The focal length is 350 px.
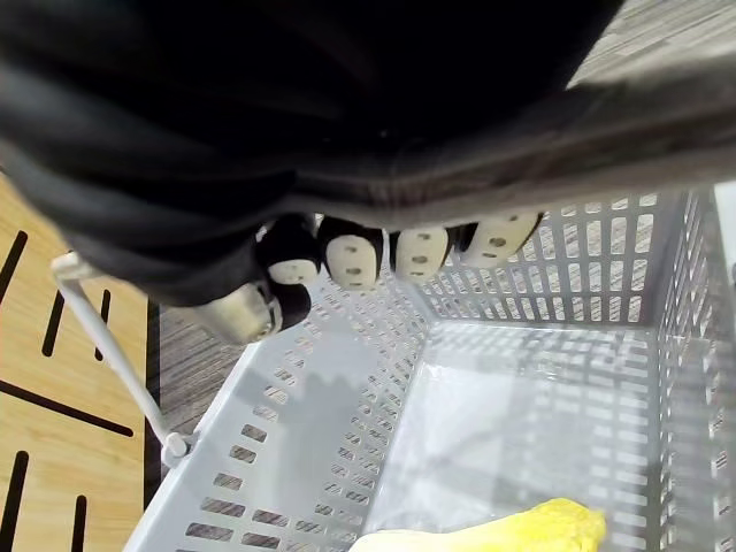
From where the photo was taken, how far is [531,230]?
0.085 meters

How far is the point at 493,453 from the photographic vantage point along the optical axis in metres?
0.286

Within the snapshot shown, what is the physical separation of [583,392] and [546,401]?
0.028 meters

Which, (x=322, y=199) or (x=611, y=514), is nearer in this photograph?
(x=322, y=199)

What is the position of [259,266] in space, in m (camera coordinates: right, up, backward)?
(-0.024, 0.006, -0.083)

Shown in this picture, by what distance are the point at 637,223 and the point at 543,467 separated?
191 millimetres

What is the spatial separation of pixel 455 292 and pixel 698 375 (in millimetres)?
209

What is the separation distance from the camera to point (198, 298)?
2.90 inches

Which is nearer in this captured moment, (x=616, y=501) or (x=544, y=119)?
(x=544, y=119)

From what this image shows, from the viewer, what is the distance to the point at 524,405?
29.4 cm

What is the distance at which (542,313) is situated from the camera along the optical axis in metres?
0.315

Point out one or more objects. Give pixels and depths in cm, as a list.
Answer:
- basket [551,253]: 25.6 cm

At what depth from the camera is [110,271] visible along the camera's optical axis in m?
0.066

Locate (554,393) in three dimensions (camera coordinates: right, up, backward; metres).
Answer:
(0.162, -0.086, -0.288)

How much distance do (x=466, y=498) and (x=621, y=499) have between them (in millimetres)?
108

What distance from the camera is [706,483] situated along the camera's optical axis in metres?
0.120

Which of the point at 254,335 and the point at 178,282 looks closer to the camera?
the point at 178,282

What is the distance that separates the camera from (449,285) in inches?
13.15
